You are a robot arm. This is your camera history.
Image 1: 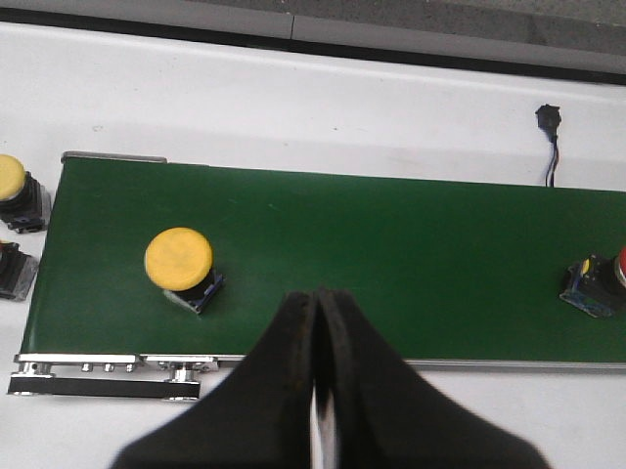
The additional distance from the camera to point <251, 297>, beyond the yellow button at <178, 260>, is 5cm.
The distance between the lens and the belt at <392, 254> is 38cm.
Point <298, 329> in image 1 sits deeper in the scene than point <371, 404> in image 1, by 3cm.
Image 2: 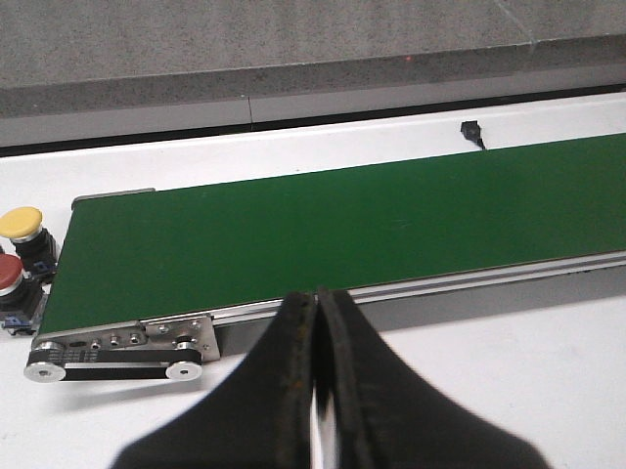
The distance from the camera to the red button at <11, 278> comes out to 40cm.
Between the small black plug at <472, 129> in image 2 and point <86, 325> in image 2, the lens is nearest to point <86, 325> in image 2.
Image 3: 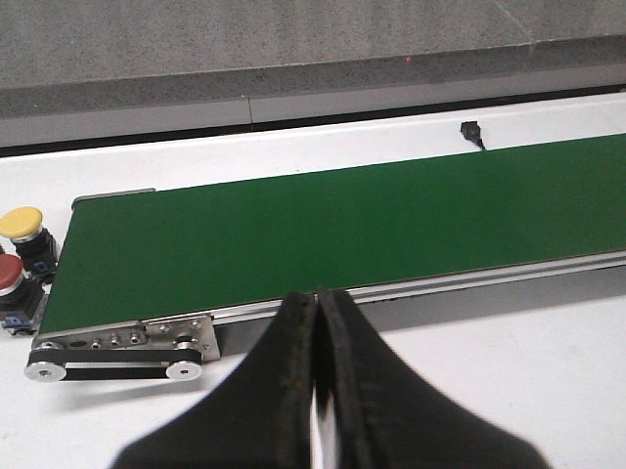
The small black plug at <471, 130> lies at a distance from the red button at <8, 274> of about 54cm.
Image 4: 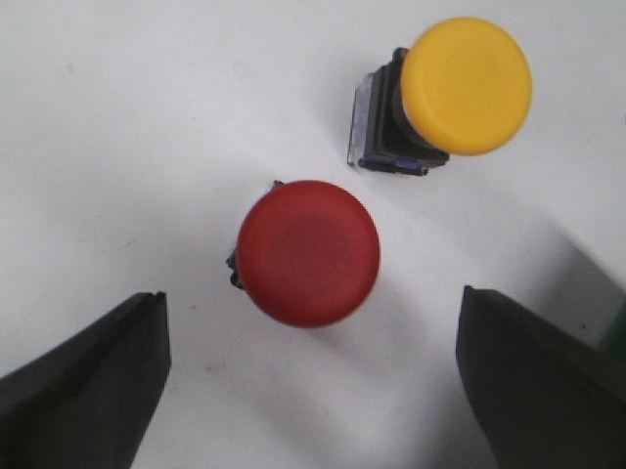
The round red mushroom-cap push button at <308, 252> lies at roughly 12cm from the camera.
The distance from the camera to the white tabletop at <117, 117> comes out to 19cm.
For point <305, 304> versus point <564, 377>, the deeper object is point <305, 304>.
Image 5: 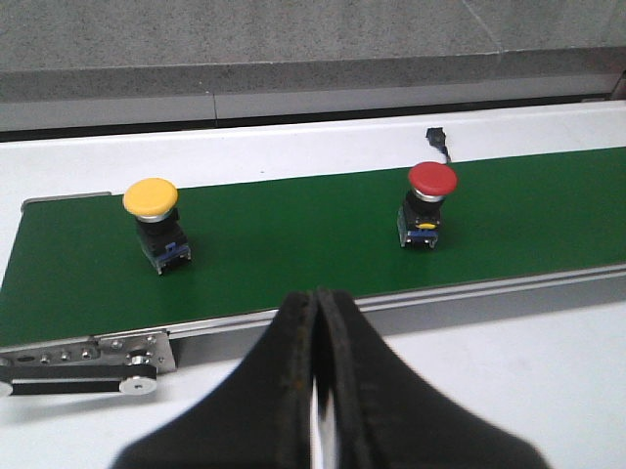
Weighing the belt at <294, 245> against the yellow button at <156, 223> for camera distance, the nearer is the yellow button.
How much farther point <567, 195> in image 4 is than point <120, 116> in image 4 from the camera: 4cm.
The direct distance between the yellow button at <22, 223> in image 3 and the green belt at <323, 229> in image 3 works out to 27cm.
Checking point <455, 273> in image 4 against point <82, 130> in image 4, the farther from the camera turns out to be point <455, 273> in image 4.
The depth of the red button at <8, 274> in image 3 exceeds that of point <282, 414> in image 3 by 33cm.
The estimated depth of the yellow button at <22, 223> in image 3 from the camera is 44cm.
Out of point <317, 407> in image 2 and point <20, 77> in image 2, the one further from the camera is point <20, 77> in image 2.
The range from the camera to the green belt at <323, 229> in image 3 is 43cm.
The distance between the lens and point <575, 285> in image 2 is 47cm.
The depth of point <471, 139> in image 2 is 62cm.
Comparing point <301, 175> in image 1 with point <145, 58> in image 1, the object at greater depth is point <145, 58> in image 1.
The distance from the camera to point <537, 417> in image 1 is 41cm.
